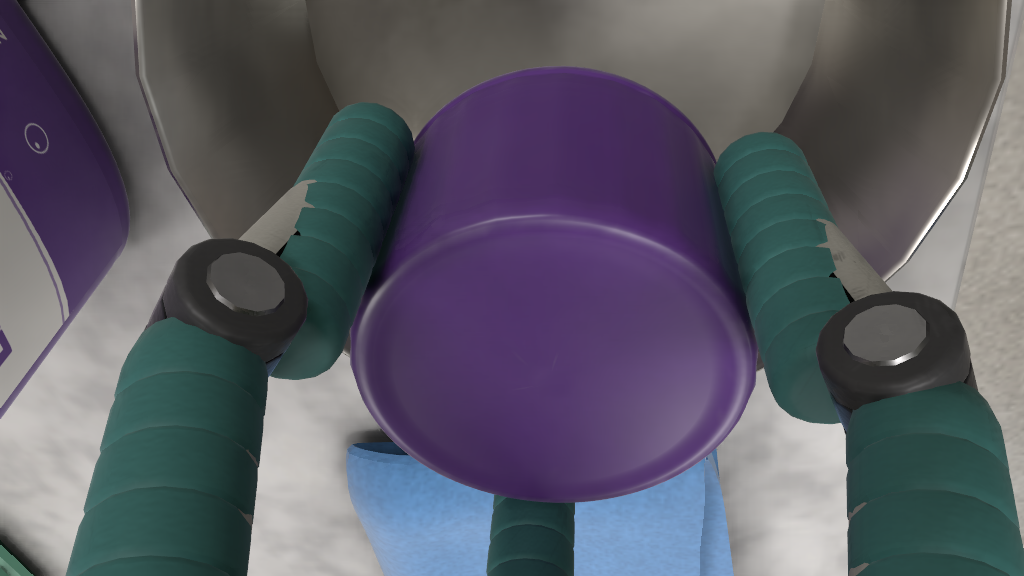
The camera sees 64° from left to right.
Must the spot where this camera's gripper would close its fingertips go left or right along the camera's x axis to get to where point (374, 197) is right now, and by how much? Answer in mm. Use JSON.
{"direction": "left", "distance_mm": 25}

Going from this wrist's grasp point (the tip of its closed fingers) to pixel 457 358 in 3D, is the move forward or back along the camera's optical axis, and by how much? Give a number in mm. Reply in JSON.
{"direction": "back", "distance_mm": 19}

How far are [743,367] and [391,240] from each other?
0.05m

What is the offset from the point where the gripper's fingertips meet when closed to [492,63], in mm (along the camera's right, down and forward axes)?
(-12, -61, 93)

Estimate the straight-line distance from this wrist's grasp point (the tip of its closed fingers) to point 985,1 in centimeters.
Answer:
10.3

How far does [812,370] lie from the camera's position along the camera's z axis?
0.09 m

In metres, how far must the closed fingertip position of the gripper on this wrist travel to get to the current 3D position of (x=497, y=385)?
0.02

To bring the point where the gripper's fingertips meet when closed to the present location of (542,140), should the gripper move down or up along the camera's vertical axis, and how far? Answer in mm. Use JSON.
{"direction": "up", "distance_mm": 19}

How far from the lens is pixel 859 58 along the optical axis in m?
0.20

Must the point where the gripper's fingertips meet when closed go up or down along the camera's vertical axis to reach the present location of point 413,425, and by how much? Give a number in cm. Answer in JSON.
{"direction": "down", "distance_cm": 2.1}

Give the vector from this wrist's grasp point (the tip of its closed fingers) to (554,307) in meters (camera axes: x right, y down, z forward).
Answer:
(-0.001, 0.003, -0.026)

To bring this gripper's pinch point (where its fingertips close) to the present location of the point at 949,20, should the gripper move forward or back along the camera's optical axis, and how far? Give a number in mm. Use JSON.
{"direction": "forward", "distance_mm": 37}

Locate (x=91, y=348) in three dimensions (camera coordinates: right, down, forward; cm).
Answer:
(-15.9, 2.3, 30.7)

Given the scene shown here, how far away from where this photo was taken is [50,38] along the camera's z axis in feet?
0.75

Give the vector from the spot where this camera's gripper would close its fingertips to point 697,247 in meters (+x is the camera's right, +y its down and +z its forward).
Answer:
(0.016, -0.004, -0.030)

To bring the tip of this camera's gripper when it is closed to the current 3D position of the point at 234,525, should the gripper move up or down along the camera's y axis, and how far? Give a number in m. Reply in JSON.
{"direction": "down", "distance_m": 0.021}

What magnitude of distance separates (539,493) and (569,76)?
65mm

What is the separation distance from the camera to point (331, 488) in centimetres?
35.3

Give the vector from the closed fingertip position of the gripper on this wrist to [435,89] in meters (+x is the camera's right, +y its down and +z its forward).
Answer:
(-0.028, -0.055, 0.099)

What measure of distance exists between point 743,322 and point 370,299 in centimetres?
4.8
